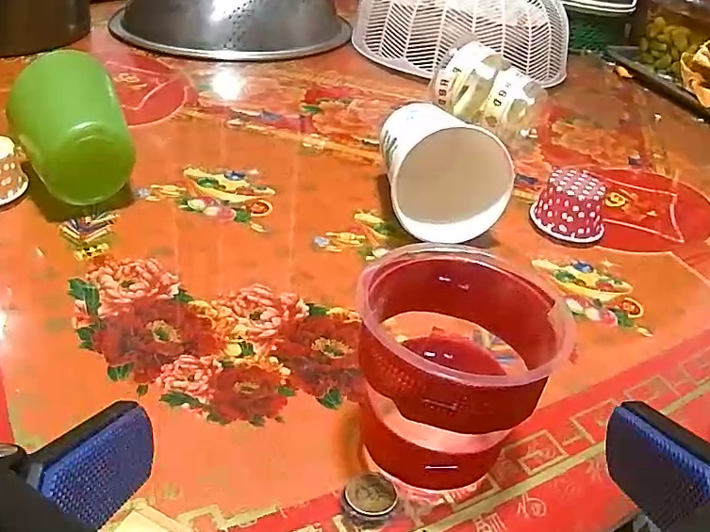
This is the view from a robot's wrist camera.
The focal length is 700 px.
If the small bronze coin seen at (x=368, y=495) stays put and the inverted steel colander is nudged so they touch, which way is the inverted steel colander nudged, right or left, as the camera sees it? Right
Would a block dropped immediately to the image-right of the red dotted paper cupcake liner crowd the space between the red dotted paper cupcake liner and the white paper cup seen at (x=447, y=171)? No
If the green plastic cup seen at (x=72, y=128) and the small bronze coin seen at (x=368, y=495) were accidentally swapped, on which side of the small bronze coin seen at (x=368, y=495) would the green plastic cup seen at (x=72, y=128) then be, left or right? Right
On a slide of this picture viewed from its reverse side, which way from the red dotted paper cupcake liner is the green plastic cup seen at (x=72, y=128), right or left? Right
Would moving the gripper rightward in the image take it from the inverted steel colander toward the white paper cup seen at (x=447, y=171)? Yes
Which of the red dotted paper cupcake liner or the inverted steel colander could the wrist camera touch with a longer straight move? The inverted steel colander
